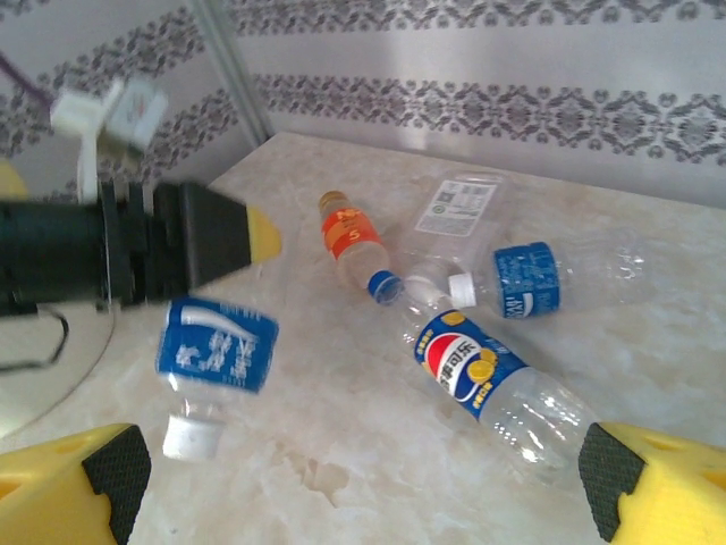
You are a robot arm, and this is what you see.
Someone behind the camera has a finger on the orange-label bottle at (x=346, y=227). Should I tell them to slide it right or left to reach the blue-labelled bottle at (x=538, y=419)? right
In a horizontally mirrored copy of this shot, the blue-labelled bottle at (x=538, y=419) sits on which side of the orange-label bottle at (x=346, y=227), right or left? left
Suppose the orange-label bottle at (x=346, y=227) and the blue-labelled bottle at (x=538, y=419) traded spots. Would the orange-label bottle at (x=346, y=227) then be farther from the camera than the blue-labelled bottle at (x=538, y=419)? no
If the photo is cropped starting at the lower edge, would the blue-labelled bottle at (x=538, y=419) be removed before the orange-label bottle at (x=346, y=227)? yes
